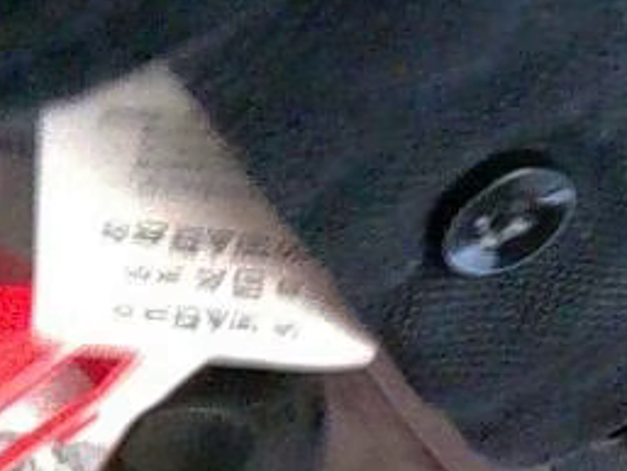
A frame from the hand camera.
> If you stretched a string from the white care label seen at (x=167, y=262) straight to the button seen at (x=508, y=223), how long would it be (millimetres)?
About 28 mm.
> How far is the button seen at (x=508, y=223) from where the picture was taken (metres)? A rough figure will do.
About 0.08 m.
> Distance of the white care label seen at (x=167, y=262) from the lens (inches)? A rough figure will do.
About 3 in.
